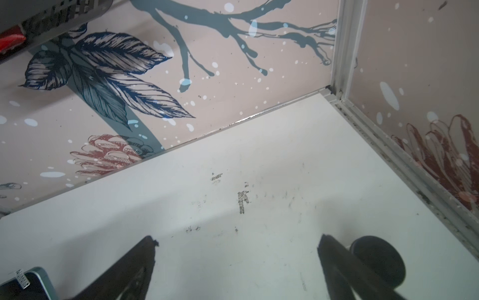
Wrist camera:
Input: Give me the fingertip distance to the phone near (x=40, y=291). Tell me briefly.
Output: The gap from the gripper tips to the phone near (x=40, y=291) is around 280mm.
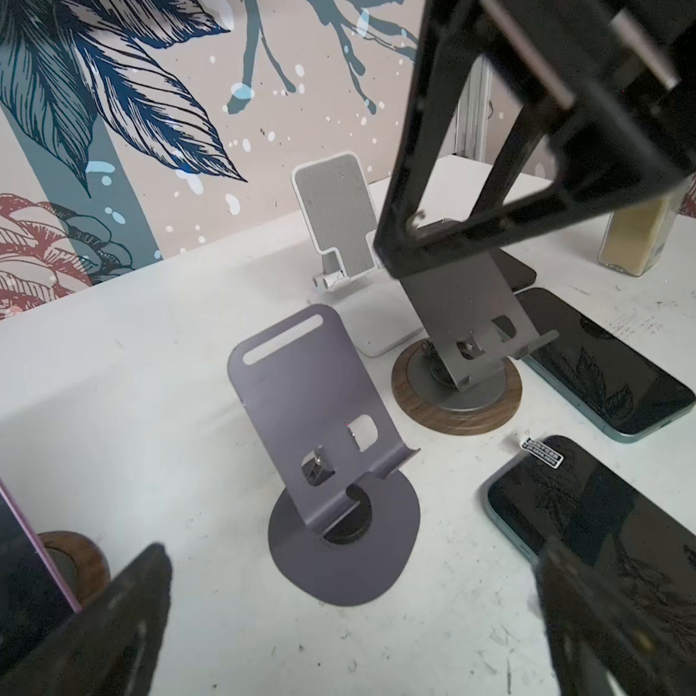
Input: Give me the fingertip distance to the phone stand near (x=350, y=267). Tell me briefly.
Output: The gap from the gripper tips to the phone stand near (x=350, y=267) is around 268mm.
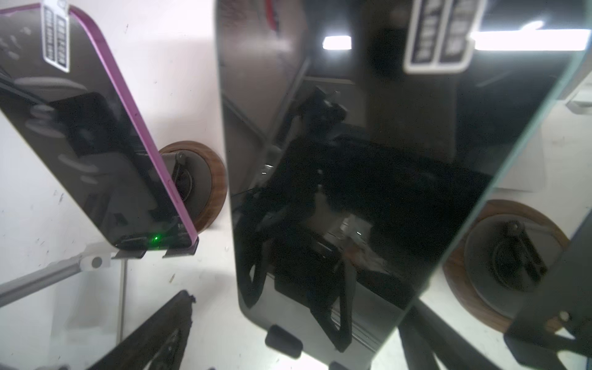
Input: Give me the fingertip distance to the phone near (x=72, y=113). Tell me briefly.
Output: The gap from the gripper tips to the phone near (x=72, y=113) is around 146mm.
